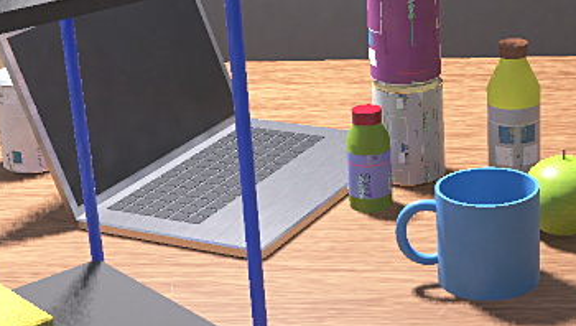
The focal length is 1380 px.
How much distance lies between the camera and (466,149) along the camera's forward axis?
1540 millimetres

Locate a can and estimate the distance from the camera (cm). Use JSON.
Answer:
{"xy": [413, 132], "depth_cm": 142.0}

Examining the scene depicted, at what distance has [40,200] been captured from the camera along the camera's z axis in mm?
1485

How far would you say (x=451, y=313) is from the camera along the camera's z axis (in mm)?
1173

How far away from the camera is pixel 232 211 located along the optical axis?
1.387 metres

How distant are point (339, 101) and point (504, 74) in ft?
1.253

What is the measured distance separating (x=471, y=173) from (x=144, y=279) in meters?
0.317

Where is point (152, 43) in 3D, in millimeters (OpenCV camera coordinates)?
(-151, -133, 1547)

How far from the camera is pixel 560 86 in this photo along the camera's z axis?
1.725 metres

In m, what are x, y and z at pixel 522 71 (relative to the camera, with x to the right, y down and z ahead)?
(0.236, -0.092, 1.376)

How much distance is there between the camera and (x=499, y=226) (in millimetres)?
1164

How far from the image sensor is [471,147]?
5.066 feet

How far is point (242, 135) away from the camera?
3.398 ft
